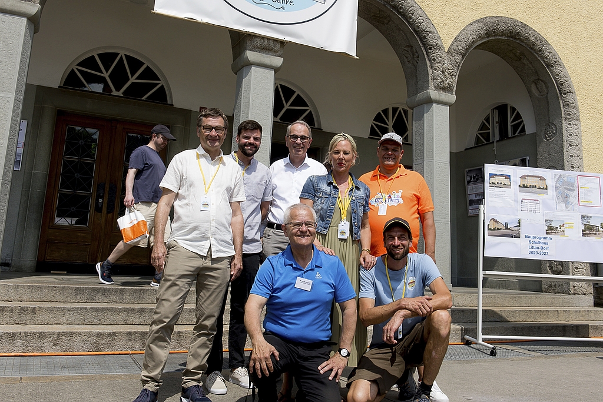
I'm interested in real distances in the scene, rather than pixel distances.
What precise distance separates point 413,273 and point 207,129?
5.59 ft

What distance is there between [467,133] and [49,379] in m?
9.30

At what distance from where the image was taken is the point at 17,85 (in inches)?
182

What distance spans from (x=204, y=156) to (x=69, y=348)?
6.93 ft

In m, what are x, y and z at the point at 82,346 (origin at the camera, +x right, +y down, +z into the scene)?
(-1.85, 1.23, 3.95)

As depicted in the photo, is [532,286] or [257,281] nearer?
[257,281]

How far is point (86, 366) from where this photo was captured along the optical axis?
3572 millimetres

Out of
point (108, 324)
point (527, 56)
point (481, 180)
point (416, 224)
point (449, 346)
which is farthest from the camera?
point (481, 180)

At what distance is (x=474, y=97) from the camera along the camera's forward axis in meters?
10.2

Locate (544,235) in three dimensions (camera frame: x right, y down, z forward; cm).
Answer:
(289, 41, 554)

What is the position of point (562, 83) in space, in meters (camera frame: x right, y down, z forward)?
(4.36, -1.96, 7.82)

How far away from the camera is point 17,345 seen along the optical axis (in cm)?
376

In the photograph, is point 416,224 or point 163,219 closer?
point 163,219

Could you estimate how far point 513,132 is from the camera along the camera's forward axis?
924 cm

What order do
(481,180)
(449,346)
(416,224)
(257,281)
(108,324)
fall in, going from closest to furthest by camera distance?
(257,281) < (416,224) < (108,324) < (449,346) < (481,180)

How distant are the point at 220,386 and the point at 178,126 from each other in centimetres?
537

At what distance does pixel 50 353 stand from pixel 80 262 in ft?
11.4

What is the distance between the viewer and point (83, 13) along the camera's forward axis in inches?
289

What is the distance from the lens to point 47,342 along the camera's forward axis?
3.86m

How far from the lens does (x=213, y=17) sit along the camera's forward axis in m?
5.05

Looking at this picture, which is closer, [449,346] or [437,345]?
[437,345]

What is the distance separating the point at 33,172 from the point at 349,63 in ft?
19.7

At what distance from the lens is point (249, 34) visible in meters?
5.43
